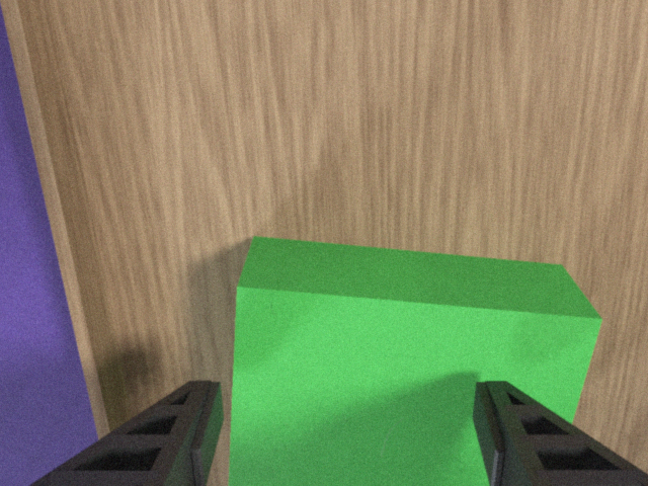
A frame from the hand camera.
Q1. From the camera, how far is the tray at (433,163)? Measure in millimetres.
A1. Approximately 155 mm.

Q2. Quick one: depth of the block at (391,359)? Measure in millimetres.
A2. Its depth is about 143 mm.

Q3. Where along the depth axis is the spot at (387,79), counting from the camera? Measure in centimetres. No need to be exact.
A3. Somewhere near 15 cm.

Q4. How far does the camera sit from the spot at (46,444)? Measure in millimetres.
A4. 194 mm, roughly.

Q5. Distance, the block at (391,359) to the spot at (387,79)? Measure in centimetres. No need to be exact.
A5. roughly 6 cm

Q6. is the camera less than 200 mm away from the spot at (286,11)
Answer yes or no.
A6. Yes.

